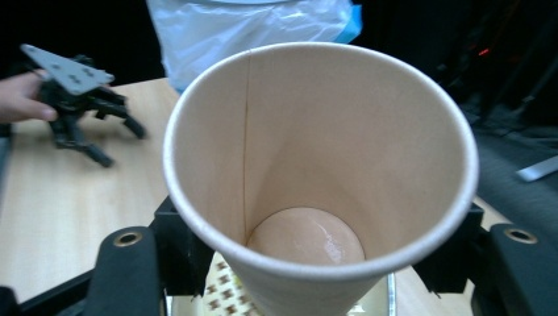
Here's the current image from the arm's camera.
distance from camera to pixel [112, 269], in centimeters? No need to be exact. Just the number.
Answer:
6
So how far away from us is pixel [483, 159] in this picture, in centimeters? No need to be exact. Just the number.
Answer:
148
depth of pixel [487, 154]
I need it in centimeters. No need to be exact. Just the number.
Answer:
151
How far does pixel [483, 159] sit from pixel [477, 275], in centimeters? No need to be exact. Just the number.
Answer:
174
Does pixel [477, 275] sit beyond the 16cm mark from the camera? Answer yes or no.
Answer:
no
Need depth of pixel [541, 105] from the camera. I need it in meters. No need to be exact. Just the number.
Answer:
1.64
